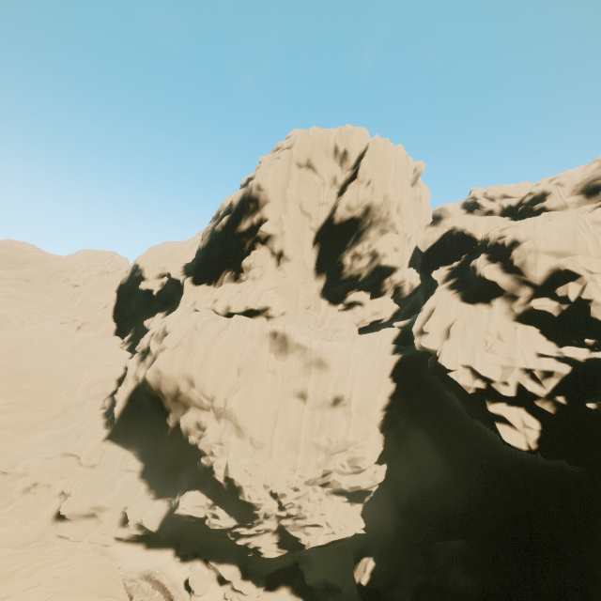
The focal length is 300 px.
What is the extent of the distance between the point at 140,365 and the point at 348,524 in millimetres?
20443

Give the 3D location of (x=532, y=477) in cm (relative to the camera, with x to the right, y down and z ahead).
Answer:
(1241, 945, 1605)

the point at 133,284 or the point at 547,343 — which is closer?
the point at 547,343

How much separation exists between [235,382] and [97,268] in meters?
39.3

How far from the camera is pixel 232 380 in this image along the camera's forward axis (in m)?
21.5

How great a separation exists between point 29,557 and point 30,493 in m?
14.3

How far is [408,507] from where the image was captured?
17.9m

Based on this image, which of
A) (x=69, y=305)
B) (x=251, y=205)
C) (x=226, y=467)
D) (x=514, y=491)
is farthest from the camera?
(x=69, y=305)

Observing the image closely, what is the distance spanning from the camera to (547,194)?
32625mm

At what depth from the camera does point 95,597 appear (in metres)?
10.2

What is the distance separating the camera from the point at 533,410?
50.8 feet

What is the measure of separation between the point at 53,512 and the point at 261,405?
691 inches

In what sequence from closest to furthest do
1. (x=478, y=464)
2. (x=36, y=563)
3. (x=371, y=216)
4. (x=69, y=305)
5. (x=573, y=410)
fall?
(x=36, y=563) < (x=573, y=410) < (x=478, y=464) < (x=371, y=216) < (x=69, y=305)

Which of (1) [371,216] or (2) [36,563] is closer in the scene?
(2) [36,563]

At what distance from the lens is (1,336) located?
96.8ft

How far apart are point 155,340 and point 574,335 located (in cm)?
2961

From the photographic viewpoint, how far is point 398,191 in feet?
102

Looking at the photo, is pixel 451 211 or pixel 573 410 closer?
pixel 573 410

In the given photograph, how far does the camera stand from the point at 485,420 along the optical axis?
55.5 ft

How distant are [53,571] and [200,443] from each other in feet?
32.8

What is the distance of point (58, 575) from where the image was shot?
10.4m

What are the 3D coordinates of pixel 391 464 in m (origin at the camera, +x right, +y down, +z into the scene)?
(6.29, 11.37, 20.84)

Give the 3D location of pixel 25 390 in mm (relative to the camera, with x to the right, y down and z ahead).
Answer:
(-24623, 8039, 26938)
